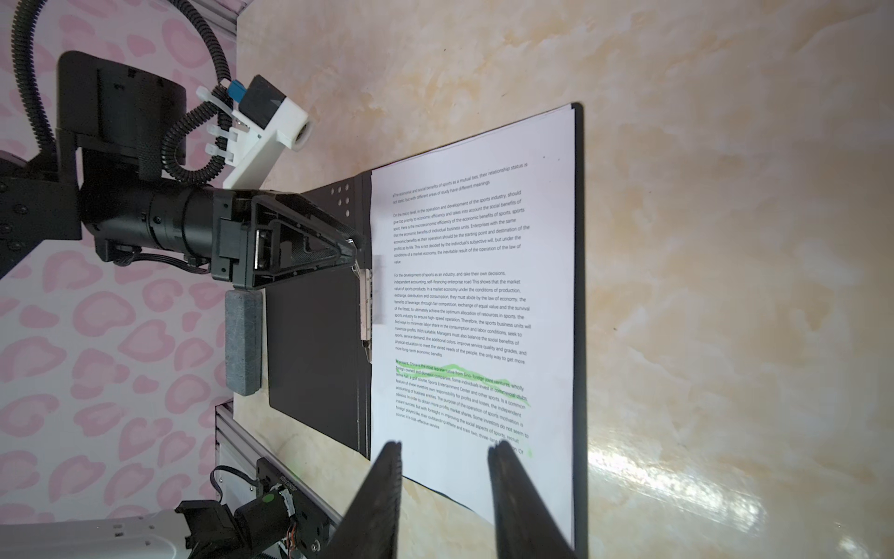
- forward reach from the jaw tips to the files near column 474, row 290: 17.5 cm.
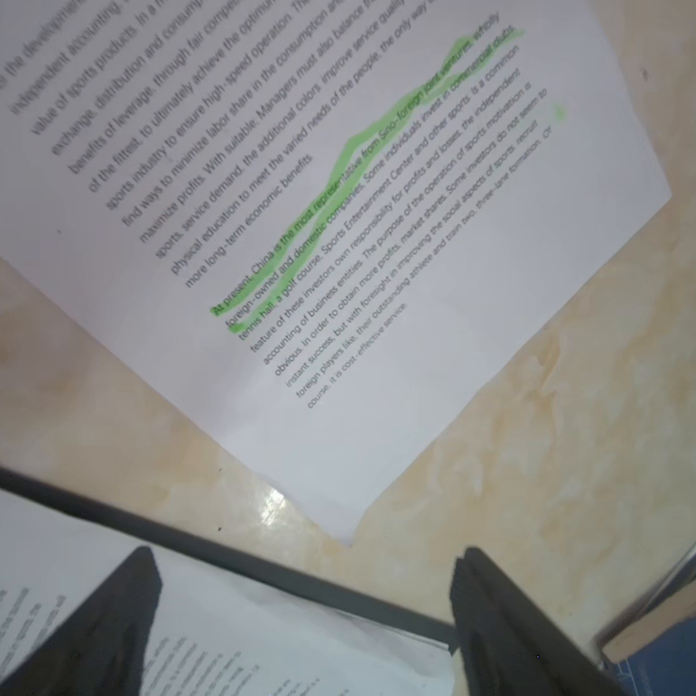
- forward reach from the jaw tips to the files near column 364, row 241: 8.5 cm.
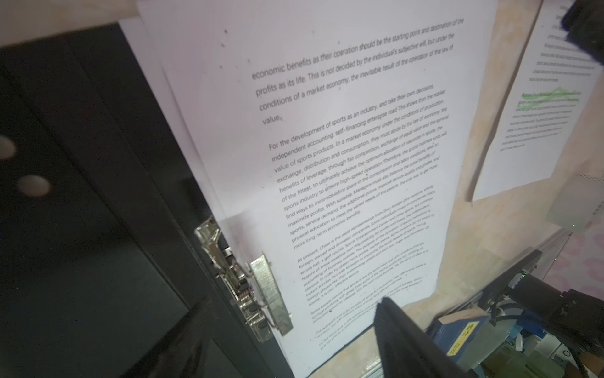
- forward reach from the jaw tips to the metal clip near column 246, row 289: 3.5 cm.
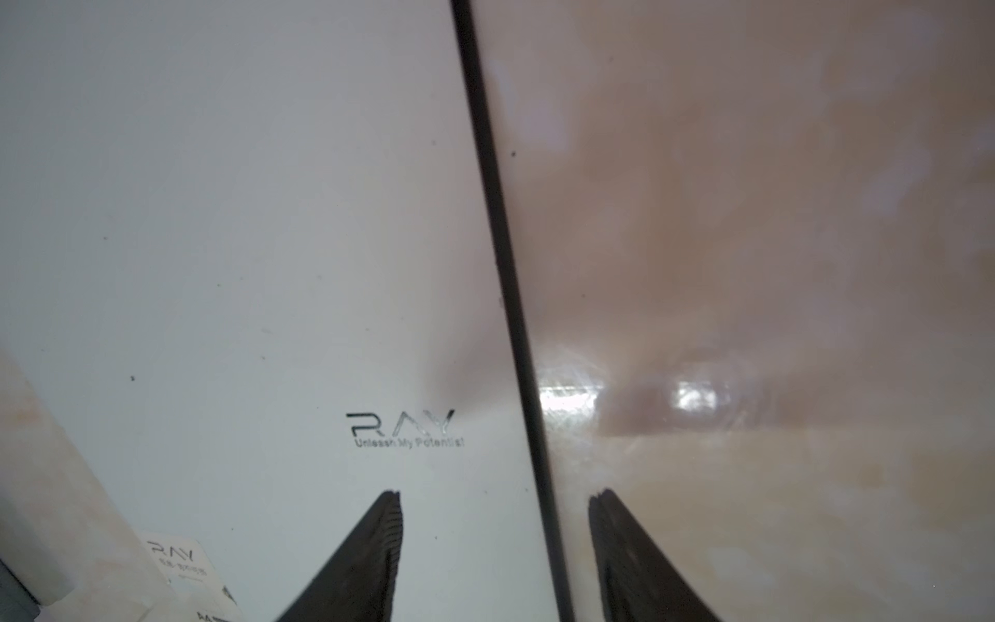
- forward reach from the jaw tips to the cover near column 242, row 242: 5.3 cm.
